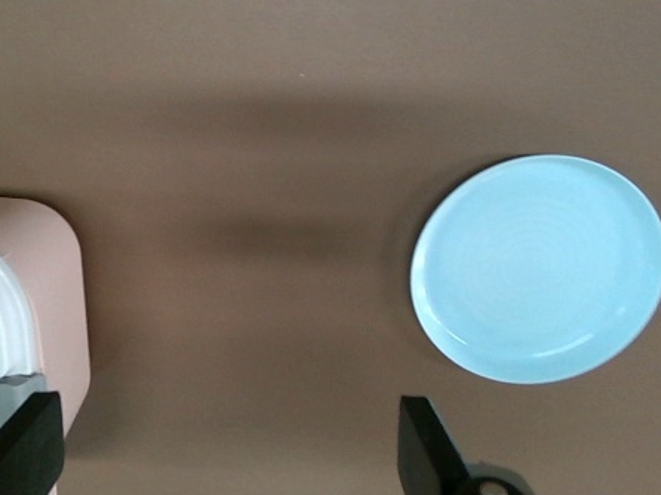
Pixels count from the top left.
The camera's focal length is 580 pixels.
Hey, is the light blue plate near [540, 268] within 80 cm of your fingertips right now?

Yes

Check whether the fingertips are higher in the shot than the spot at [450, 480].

Yes

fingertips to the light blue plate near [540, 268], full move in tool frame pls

21.8 cm to the right, 2.5 cm down, 27.4 cm forward

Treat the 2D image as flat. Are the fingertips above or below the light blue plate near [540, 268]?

Below

